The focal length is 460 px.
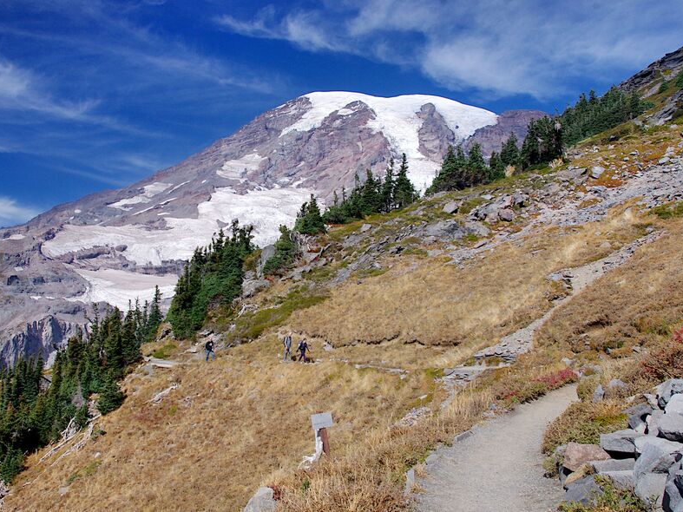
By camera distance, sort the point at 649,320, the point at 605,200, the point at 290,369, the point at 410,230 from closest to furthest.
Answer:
the point at 649,320 < the point at 290,369 < the point at 605,200 < the point at 410,230

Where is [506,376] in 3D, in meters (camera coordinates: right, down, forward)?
(5.84, 4.30, 17.08)

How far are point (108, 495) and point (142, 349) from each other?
137 feet

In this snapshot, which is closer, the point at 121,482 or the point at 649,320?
the point at 649,320

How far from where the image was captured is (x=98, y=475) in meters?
23.7

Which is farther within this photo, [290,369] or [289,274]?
[289,274]

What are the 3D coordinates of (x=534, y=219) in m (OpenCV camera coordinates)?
(19.83, -3.74, 49.83)

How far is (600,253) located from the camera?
2976 cm

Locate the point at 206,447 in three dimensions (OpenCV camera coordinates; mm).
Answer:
(-6558, 9254, 21714)

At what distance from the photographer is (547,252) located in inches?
1386

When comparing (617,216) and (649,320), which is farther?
(617,216)

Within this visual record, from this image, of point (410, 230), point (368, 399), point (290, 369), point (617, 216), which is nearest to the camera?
point (368, 399)

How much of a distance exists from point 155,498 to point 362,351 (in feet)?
45.5

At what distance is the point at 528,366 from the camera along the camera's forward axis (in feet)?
57.8

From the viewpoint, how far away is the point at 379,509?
816cm

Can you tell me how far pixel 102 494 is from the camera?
2159 cm

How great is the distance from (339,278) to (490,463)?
39.9m

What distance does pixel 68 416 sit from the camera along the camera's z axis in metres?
43.6

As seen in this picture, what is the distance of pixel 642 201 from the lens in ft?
132

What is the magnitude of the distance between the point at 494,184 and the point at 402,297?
40059 millimetres

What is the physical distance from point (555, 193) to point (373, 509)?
5283cm

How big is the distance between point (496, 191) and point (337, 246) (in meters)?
21.5

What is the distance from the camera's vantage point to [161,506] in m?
17.7
